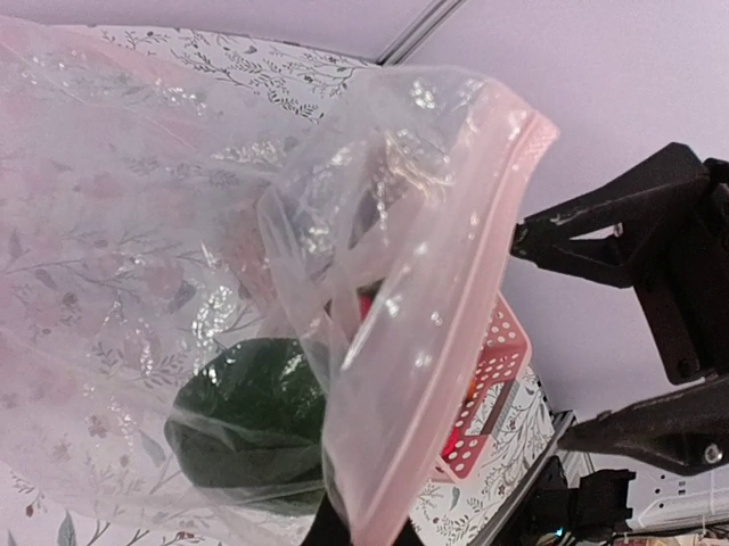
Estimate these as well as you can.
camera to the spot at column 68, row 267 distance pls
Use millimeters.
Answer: 238 millimeters
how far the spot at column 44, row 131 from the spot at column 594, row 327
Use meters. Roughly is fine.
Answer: 0.74 meters
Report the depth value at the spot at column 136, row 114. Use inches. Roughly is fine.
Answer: 13 inches
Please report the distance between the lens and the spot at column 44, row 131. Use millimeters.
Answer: 253 millimeters
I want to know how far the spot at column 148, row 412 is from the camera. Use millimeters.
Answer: 238 millimeters
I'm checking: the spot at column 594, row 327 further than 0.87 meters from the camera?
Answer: No
